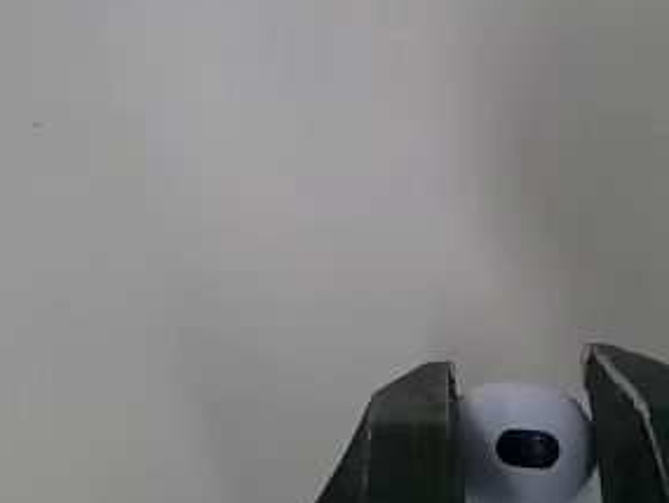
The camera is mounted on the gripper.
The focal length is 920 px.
Query: How far away does the point at (569, 196) sit from the point where this was shot in centimeters? Answer in a sentence.
Result: Seen from the camera, the point at (569, 196) lies at a depth of 11.6 centimetres.
Query: Compute the norm of the vector from the point at (278, 132) to the point at (266, 231). Use centimeters. Answer in a sentence.
Result: As the crow flies, the point at (278, 132) to the point at (266, 231) is 1.3 centimetres.
Query: distance from camera to the point at (266, 231) in centimeters? Answer in a sentence.
Result: The depth at the point at (266, 231) is 12.4 centimetres.
Query: 7 centimetres: is the point at (278, 132) farther than that from the camera?
Result: Yes
Query: Please estimate how far the point at (555, 109) lies from the point at (569, 196). Use centimeters. Answer in a sentence.
Result: The actual distance between the point at (555, 109) and the point at (569, 196) is close to 1.1 centimetres.
Query: Guess how far the point at (468, 297) is from the lens. Use centimeters. Answer in a sentence.
Result: The camera's distance to the point at (468, 297) comes out to 12.1 centimetres.
